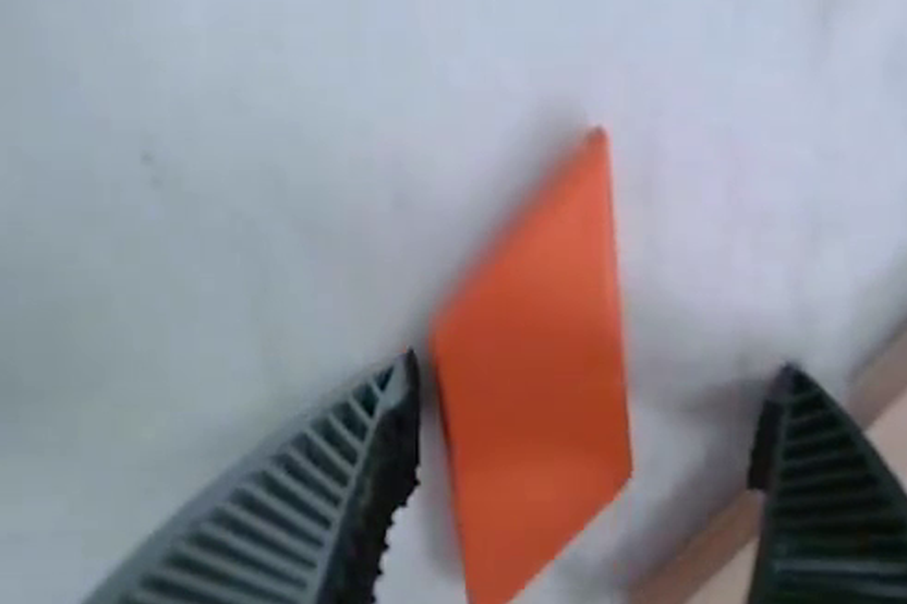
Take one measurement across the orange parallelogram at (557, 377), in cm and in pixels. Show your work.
Real span: about 2.5 cm
Edges: (438, 387), (625, 372)
Span in pixels = sqrt((625 - 438)^2 + (387 - 372)^2) = 188 px
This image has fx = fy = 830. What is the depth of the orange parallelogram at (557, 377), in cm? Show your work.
Distance = focal length * real span / span in pixels = 830 * 2.5 / 188 = 11.0 cm
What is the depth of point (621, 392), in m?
0.112
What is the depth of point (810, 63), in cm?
10.4
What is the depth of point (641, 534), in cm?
12.4
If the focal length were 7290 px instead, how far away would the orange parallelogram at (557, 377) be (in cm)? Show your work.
Distance = focal length * real span / span in pixels = 7290 * 2.5 / 188 = 96.9 cm
